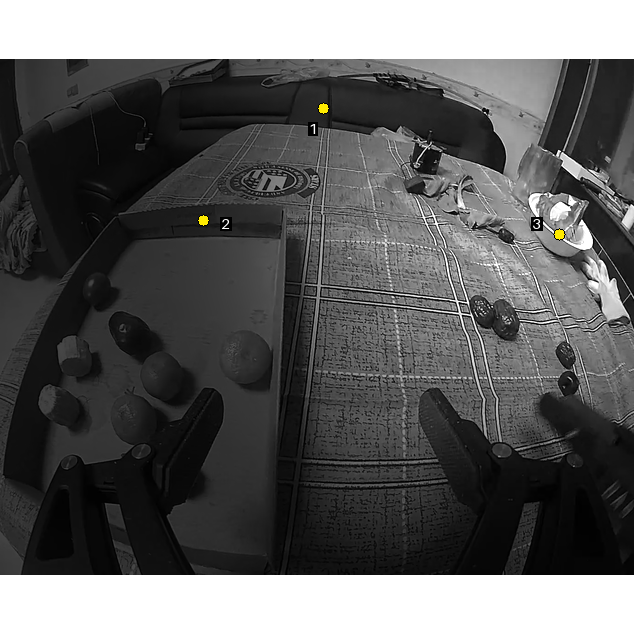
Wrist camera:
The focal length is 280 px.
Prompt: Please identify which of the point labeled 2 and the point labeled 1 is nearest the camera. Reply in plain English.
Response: Closer: the point labeled 2

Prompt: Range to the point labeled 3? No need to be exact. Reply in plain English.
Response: That's 34 cm.

